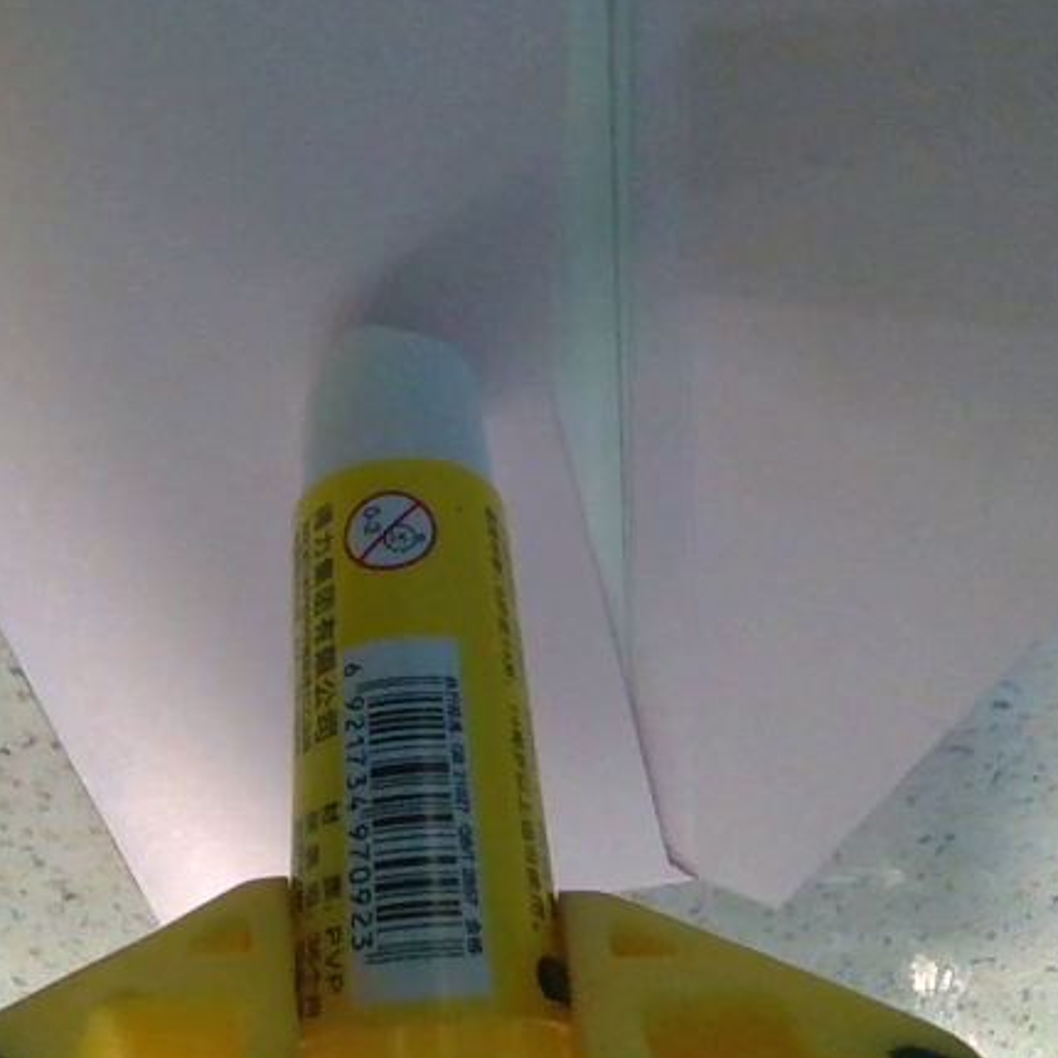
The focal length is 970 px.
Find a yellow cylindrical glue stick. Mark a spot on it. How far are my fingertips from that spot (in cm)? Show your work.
Where the fingertips would meet: at (441, 945), depth ≈ 9.3 cm
Yellow cylindrical glue stick: at (431, 965), depth ≈ 7.7 cm
Ahead = object depth − fingertip depth = 7.7 − 9.3 = -1.6 cm
Right of the fingertips ≈ -0.1 cm
Down from the fingertips ≈ -0.4 cm
Total distance = √(ahead² + right² + down²) = √((-1.6)² + (-0.1)² + (-0.4)²) = 1.7 cm
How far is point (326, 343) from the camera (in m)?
0.128
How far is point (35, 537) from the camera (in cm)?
14.6
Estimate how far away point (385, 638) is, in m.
0.094
